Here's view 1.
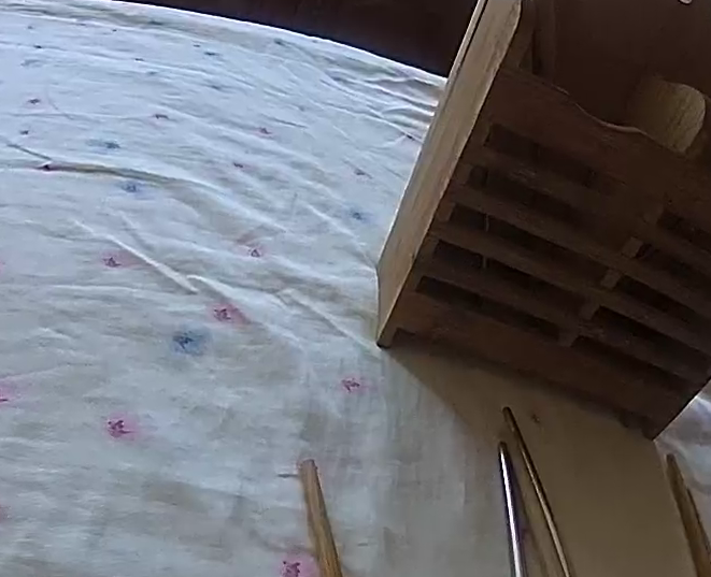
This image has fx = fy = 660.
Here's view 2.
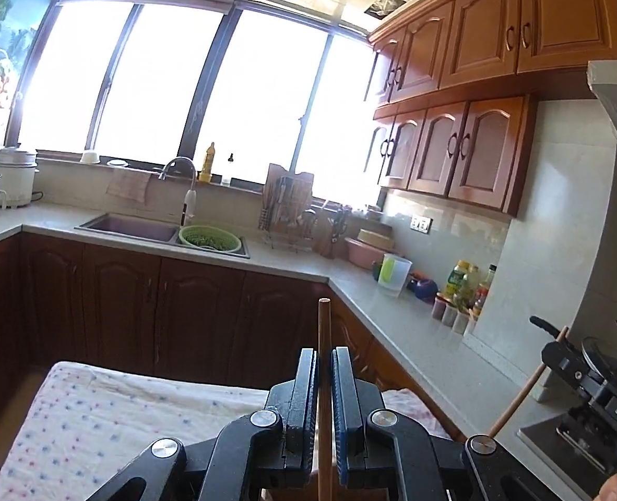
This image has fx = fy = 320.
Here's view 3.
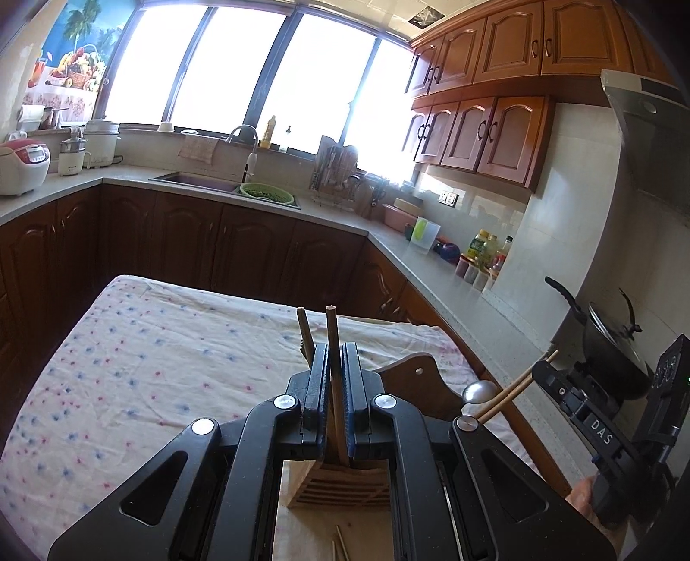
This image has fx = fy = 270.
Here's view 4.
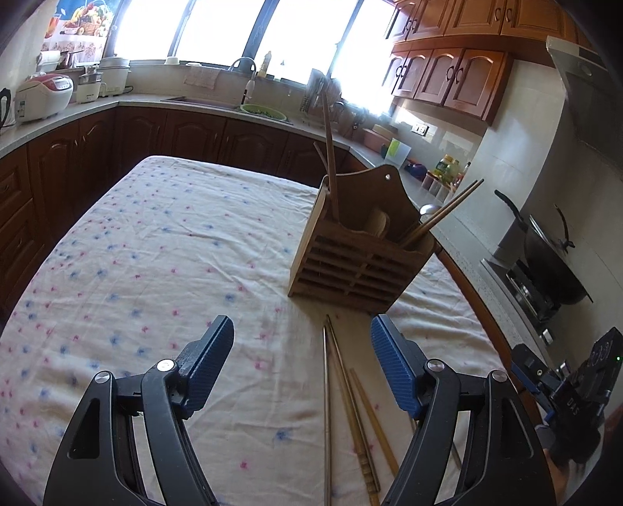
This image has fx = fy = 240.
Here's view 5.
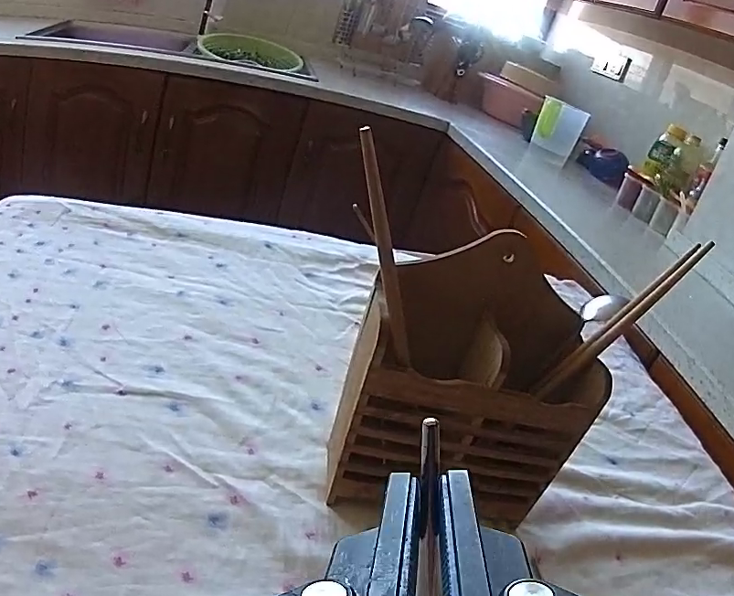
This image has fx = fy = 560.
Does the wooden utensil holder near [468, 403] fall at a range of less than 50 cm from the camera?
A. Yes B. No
A
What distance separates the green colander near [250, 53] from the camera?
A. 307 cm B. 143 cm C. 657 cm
B
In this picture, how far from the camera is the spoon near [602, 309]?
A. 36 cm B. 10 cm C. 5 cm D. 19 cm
A
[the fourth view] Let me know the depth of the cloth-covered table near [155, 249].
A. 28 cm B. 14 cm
A
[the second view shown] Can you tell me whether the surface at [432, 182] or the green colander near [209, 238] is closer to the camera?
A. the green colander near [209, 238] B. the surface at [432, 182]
B
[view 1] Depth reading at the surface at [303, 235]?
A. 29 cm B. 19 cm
A
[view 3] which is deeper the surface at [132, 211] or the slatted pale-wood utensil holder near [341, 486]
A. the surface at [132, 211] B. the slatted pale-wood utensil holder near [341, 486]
A
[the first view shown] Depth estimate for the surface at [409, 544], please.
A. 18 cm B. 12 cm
A
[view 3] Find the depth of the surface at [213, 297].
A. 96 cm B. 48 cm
B
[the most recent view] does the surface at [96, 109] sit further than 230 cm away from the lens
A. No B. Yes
A
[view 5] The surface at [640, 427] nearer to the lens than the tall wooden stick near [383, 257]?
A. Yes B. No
B
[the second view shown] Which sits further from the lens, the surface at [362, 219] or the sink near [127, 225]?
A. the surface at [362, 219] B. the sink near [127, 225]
A
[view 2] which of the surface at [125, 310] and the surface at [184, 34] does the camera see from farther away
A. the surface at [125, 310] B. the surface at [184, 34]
B
